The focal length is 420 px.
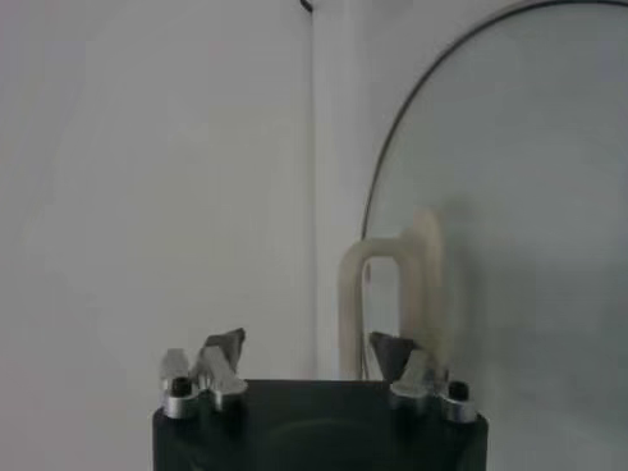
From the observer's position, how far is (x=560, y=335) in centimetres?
17.2

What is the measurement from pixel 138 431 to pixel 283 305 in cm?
21.7

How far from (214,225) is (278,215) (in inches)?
3.01

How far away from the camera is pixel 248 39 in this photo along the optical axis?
49.8 centimetres

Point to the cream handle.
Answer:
(395, 293)

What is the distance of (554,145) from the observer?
16.9 cm

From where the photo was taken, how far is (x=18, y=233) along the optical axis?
1.409 feet

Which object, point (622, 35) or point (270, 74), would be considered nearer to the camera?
point (622, 35)

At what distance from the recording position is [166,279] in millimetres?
471

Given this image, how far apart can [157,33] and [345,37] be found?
8.73 inches

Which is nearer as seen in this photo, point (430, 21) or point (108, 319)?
point (430, 21)

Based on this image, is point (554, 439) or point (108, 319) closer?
point (554, 439)

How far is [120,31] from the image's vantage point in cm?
45.9

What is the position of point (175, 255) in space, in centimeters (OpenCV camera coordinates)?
(-15.8, 2.3, 47.4)

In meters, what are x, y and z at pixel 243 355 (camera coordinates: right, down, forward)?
(-0.084, 0.141, 0.493)

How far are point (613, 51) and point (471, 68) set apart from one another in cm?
7.7

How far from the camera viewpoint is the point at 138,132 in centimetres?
46.4

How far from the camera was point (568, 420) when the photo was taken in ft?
0.564
